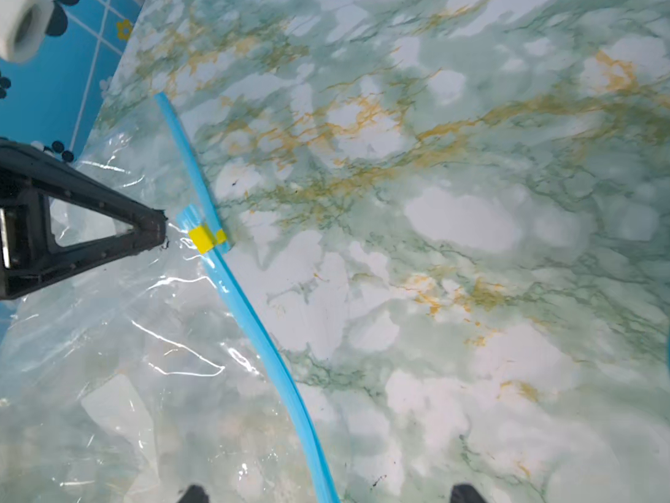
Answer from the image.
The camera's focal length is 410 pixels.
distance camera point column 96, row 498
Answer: 364 mm
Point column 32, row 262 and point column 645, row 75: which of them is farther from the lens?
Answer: Point column 645, row 75
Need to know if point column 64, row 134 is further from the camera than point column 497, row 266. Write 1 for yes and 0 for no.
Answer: 1
